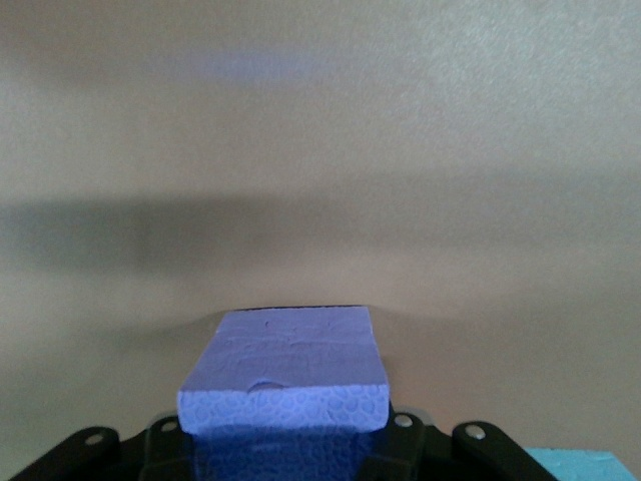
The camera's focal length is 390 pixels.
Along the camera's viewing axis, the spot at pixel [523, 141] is 146mm out.
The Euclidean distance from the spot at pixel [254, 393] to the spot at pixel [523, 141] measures 130mm.
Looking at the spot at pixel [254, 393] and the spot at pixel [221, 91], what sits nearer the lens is the spot at pixel [254, 393].
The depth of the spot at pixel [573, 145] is 146mm.
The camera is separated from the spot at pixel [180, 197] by 154mm.
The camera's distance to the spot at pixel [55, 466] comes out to 94mm.
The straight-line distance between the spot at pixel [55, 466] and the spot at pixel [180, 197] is 94mm.
